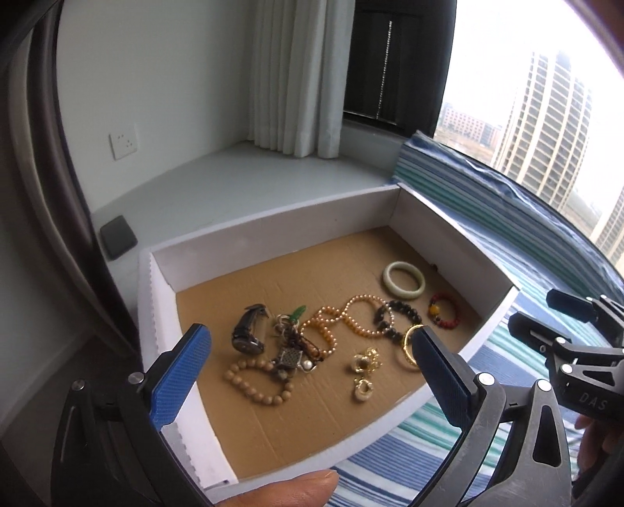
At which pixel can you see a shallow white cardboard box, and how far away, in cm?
[273,230], 36.0 cm

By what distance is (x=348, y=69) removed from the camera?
678 millimetres

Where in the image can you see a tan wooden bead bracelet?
[257, 380]

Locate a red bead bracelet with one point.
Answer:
(444,310)

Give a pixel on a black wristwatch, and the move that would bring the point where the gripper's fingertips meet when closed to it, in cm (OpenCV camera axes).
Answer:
[246, 330], offset (-7.1, 4.6, 12.4)

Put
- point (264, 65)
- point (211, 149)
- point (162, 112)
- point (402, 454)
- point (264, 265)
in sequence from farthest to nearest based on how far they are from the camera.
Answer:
point (211, 149) > point (264, 65) > point (162, 112) > point (264, 265) > point (402, 454)

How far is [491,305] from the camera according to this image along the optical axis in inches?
12.35

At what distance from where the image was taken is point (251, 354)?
0.277 m

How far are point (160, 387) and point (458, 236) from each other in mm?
424

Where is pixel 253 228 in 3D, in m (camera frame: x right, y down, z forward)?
(-0.081, -0.043, 0.338)

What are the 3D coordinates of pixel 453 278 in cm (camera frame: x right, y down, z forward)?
(25.9, 3.6, 37.8)

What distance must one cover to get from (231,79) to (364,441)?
96.2 centimetres

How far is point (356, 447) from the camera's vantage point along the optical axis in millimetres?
138

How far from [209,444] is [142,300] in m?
0.165

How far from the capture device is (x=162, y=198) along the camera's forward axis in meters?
0.547

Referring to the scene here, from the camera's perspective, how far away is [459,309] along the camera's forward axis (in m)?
0.346

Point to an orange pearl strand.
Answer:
(343, 318)

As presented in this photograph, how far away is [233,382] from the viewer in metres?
0.251

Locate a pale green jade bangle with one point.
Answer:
(405,280)

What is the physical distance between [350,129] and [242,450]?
83.9 centimetres

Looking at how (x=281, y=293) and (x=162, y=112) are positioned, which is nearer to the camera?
(x=281, y=293)

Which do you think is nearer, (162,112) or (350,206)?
(350,206)

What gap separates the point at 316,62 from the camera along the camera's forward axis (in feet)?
1.732
